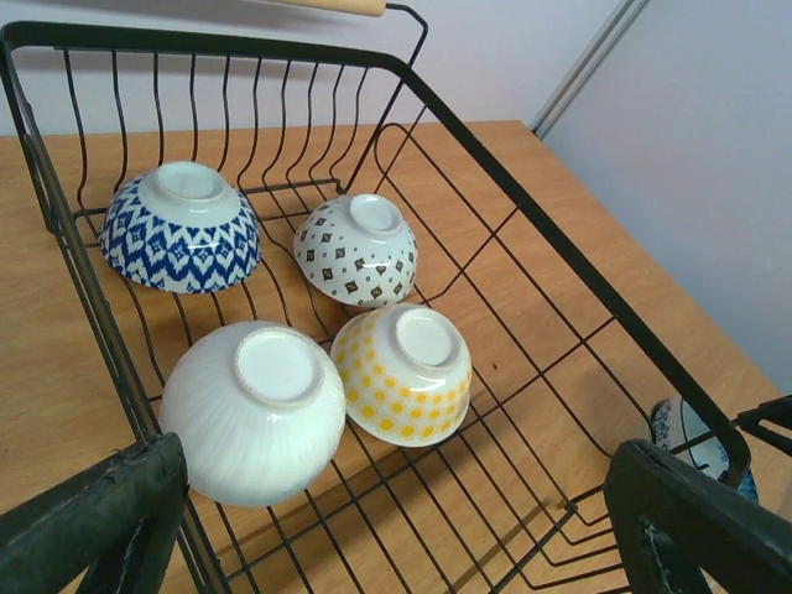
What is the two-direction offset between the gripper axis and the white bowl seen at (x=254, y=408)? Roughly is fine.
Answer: 0.08 m left, 0.10 m down
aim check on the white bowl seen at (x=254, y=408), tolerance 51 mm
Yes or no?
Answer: no
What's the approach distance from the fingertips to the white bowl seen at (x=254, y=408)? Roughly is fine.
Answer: approx. 0.14 m
